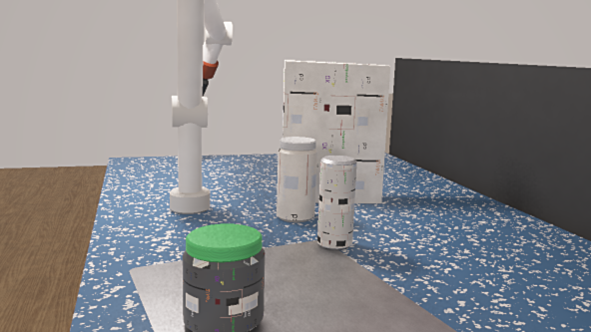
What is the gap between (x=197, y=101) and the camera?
89.3 cm

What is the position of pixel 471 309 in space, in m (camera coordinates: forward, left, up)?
(0.595, -0.204, -0.167)

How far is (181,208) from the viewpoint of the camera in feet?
3.02

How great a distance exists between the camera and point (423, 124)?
139.3 cm

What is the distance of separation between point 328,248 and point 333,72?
351mm

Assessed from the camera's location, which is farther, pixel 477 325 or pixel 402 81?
pixel 402 81

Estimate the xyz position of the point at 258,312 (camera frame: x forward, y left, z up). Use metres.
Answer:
(0.545, 0.038, -0.150)

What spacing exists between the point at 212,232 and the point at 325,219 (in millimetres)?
245

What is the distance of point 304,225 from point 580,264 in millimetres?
427

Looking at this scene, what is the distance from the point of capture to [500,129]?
108.3 cm

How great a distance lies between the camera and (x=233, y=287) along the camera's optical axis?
1.698 feet

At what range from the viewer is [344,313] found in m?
0.58

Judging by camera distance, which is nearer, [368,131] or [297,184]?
[297,184]

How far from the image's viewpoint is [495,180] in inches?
43.54

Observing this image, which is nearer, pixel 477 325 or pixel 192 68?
pixel 477 325

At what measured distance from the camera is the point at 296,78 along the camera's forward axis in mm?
959

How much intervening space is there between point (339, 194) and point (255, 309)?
0.26m
